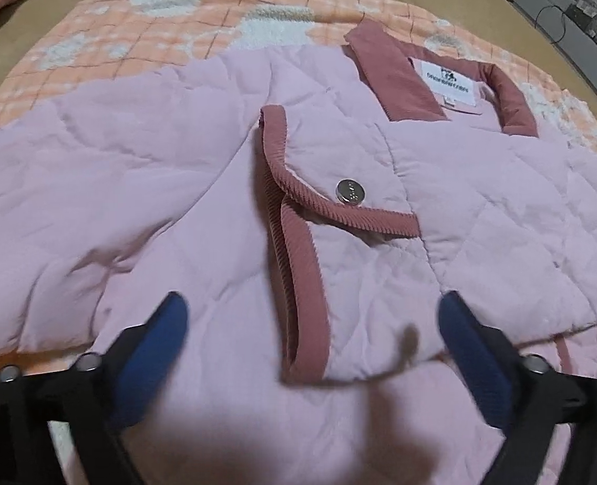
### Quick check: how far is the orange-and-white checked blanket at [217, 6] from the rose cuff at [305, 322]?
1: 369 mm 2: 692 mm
1: 369 mm

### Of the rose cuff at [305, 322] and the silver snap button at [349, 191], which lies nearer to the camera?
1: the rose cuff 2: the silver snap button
1: the rose cuff

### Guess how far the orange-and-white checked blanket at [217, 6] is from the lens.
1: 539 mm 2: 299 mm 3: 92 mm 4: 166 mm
2: 299 mm

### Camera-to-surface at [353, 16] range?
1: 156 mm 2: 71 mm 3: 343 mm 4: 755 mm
3: 343 mm

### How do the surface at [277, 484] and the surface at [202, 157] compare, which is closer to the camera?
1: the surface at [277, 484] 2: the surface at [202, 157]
1: the surface at [277, 484]

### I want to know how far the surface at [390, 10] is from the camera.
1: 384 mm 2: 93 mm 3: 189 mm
1: 384 mm

